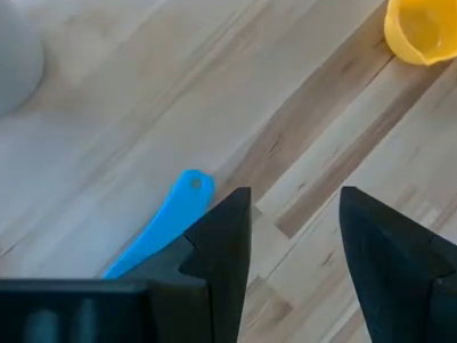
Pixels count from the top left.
1. I need to know whether the teal handle at column 164, row 221 is less than 8 centimeters from the hand's fingertips. Reply YES or NO.
NO
